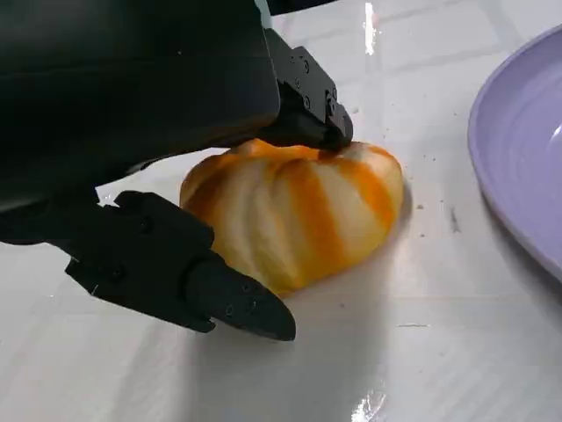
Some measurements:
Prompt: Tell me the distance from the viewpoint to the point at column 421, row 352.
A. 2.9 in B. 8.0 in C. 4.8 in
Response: C

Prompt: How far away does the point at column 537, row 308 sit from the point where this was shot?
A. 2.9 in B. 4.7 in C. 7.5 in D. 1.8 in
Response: B

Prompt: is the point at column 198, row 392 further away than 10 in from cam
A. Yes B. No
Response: B

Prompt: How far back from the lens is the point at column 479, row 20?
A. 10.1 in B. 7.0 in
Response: A

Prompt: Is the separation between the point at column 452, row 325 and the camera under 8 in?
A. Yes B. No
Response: A

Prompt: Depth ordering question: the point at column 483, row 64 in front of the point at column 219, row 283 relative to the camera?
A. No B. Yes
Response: A

